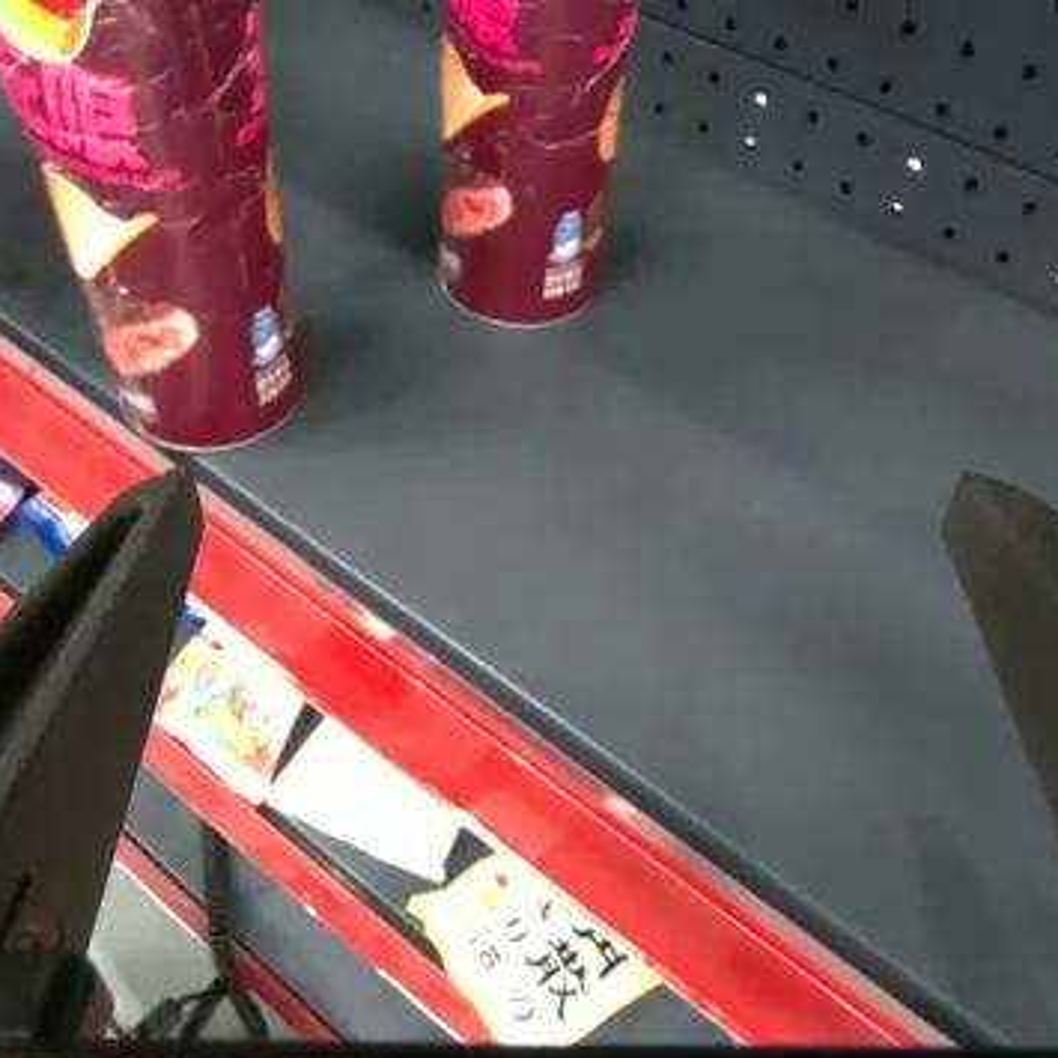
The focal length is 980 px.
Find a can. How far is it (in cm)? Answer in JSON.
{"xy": [534, 64], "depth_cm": 29.9}
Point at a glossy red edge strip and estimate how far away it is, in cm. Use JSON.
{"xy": [746, 967], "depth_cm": 25.8}
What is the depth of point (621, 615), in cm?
30.6
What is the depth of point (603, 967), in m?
0.62
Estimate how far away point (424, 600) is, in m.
0.30
